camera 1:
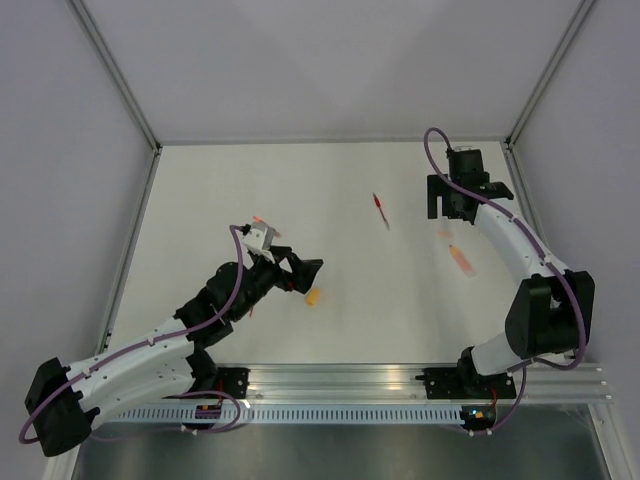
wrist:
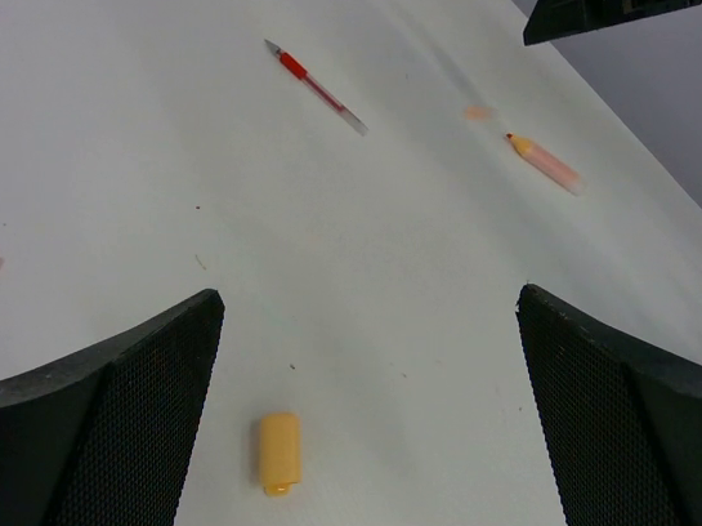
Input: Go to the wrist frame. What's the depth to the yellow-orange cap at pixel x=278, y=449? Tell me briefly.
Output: I'd estimate 29.5 centimeters.
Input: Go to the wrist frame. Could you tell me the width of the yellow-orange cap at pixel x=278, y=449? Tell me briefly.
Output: 2.4 centimeters
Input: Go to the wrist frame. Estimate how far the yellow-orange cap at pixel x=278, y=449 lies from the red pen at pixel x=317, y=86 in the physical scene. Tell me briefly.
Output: Straight line: 32.8 centimeters.
